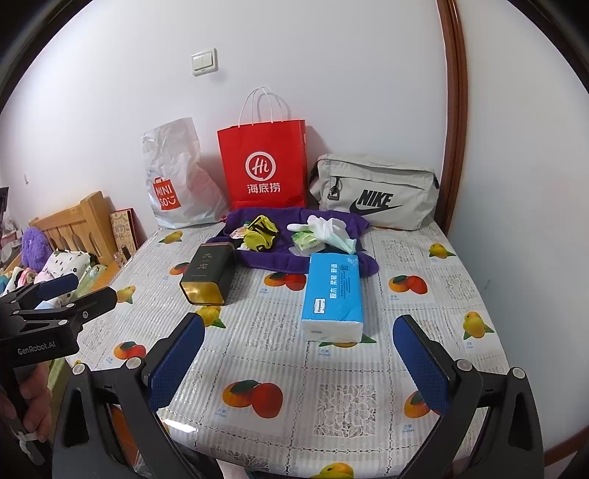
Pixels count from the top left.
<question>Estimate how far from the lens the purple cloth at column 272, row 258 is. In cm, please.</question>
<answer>45.9</answer>
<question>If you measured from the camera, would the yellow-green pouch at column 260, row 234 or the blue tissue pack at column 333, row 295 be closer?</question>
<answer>blue tissue pack</answer>
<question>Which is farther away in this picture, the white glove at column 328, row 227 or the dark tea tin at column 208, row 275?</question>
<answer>white glove</answer>
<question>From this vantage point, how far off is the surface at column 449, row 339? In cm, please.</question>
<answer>29.7</answer>
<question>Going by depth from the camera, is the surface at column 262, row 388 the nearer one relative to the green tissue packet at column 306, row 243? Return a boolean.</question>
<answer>True</answer>
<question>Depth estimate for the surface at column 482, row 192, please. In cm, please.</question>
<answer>49.5</answer>
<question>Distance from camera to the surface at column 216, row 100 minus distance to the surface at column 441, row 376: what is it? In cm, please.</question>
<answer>51.6</answer>
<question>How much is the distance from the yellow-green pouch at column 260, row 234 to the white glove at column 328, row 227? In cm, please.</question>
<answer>15.1</answer>
